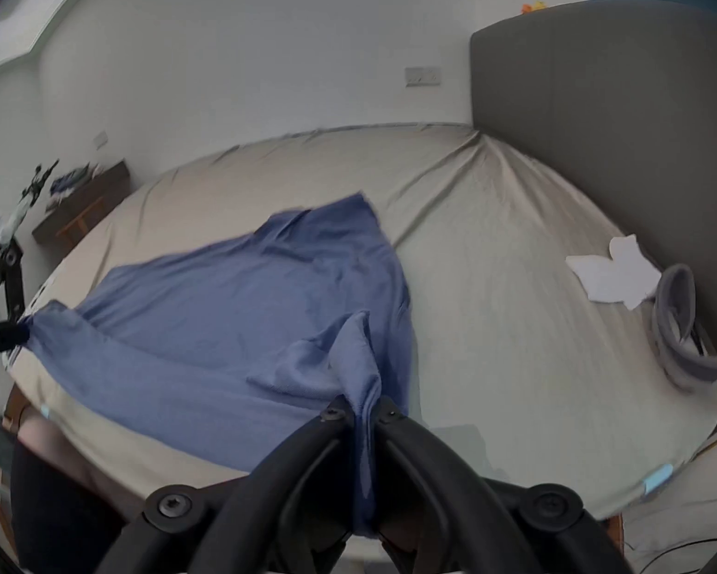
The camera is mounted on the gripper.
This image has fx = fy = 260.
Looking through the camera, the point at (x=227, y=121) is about 116.4 cm away.
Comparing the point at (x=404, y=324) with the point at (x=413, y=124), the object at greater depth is the point at (x=413, y=124).
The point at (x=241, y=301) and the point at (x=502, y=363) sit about 31.2 cm from each other.
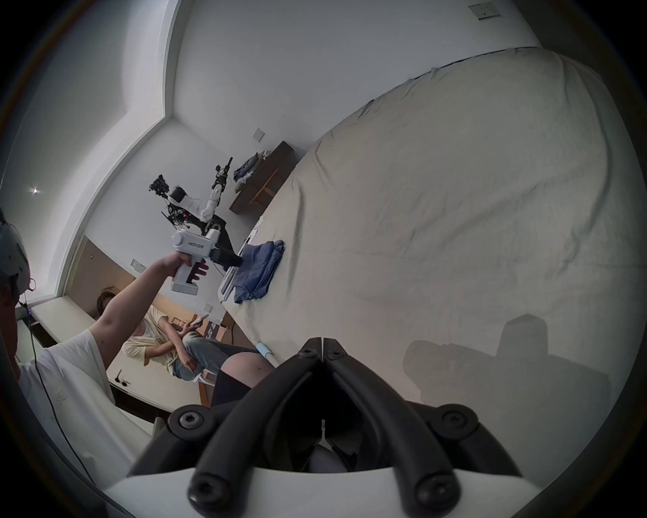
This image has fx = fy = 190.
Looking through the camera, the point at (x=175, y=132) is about 169.1 cm away.
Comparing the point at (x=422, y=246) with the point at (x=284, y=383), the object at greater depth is the point at (x=422, y=246).
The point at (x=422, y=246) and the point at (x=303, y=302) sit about 23.1 cm from each other.
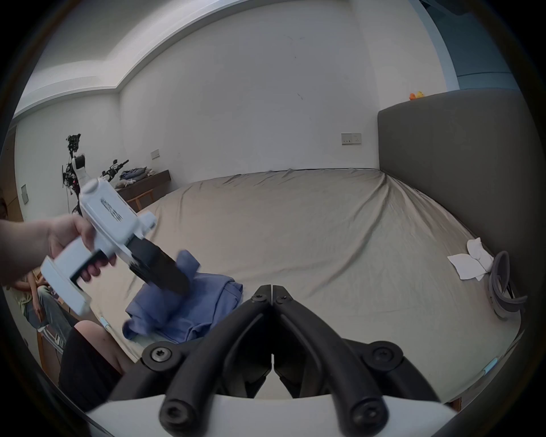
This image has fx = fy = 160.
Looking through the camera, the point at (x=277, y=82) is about 104.5 cm away.
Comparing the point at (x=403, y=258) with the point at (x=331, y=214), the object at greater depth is the point at (x=331, y=214).
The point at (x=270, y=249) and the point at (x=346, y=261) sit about 20.4 cm from each other.
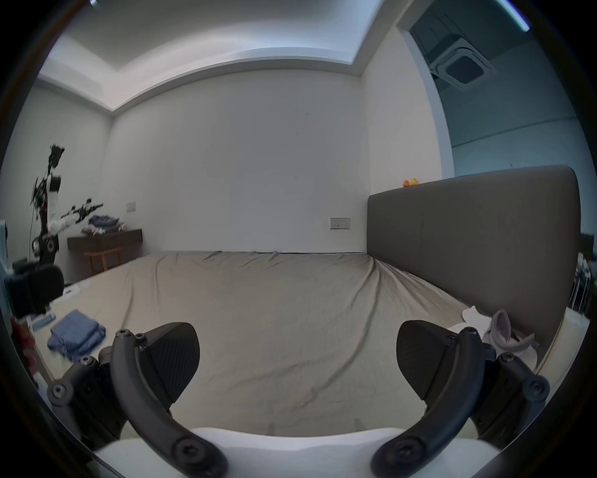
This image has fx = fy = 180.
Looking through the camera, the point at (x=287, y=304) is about 62.2 cm away.
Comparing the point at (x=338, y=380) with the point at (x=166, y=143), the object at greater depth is the point at (x=166, y=143).
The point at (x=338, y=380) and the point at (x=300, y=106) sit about 182.8 cm from each other.
